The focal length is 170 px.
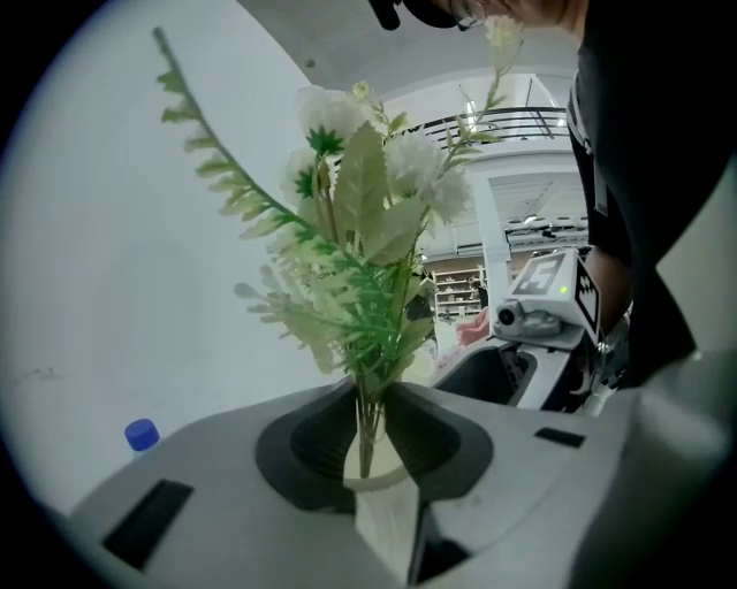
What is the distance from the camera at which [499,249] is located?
175.6cm

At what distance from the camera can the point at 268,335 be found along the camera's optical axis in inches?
14.47

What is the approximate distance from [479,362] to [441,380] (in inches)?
1.92

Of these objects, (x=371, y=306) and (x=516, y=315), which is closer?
(x=371, y=306)

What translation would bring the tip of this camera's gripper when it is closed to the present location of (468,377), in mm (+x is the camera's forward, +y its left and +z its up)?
(60, -103, -40)

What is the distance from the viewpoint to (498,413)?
0.166ft

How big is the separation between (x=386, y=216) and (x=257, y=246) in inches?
15.27

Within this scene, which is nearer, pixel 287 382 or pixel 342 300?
pixel 342 300

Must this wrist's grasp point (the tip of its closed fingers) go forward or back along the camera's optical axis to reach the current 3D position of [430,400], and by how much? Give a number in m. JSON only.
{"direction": "back", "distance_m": 0.037}

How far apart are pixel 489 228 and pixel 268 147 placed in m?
2.289

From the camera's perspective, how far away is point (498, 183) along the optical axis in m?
1.834

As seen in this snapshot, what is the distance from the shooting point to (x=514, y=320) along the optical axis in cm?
15.0

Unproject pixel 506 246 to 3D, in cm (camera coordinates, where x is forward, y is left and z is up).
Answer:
(170.9, -161.1, 58.7)

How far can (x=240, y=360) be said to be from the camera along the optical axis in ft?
0.975

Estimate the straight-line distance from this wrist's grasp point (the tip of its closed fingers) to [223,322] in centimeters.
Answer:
34.2

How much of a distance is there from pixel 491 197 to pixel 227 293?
8.553ft

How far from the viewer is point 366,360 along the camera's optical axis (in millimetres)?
101

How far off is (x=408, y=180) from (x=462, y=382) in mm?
202

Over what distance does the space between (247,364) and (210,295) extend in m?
0.161

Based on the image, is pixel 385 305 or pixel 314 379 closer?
pixel 385 305

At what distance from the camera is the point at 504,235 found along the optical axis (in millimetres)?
1811

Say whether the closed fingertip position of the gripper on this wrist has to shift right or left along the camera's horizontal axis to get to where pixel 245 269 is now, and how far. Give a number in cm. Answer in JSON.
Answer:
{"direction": "left", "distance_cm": 28.3}

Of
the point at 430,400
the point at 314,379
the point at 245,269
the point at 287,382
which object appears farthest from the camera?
the point at 314,379

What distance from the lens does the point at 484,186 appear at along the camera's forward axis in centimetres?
174.9

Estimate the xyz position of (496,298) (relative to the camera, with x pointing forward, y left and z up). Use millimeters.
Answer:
(1817, -1522, -32)

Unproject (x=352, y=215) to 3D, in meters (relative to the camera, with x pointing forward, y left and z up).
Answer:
(0.095, 0.010, 0.047)

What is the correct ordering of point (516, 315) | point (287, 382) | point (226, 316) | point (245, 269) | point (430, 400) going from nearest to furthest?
point (430, 400), point (516, 315), point (226, 316), point (245, 269), point (287, 382)
